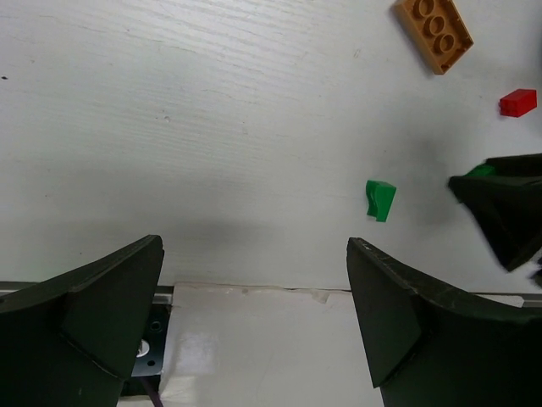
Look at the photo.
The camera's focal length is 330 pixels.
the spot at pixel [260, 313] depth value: 30.2 centimeters
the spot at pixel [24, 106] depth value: 20.0 centimeters
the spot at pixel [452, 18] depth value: 23.9 centimeters
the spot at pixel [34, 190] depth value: 21.9 centimeters
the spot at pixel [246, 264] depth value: 28.3 centimeters
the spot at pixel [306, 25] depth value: 22.4 centimeters
